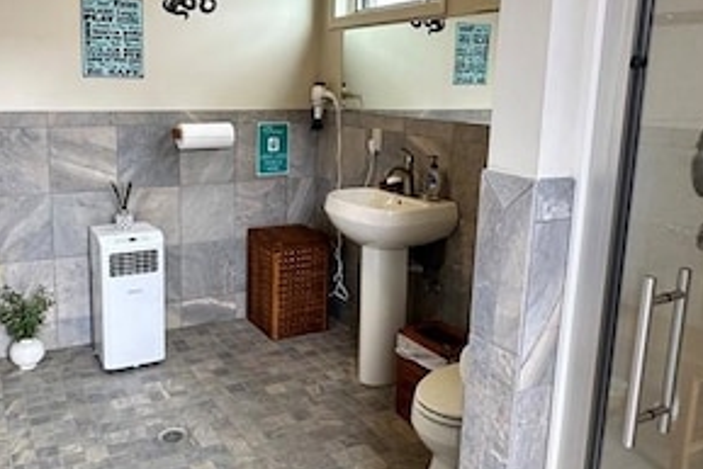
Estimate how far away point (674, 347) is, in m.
1.246
